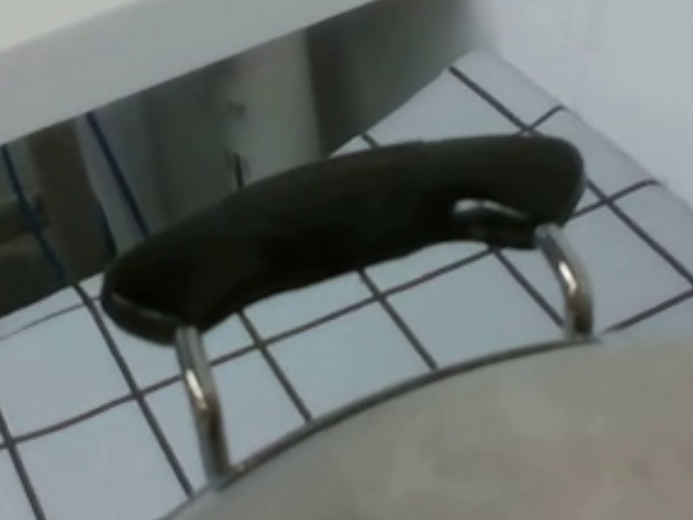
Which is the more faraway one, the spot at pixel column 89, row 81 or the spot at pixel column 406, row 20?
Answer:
The spot at pixel column 406, row 20.
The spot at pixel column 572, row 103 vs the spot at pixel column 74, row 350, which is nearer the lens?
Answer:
The spot at pixel column 74, row 350.
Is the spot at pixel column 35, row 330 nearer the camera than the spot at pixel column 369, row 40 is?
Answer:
Yes.
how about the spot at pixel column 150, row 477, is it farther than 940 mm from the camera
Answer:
No.
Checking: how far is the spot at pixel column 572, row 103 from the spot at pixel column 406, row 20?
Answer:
About 106 mm.
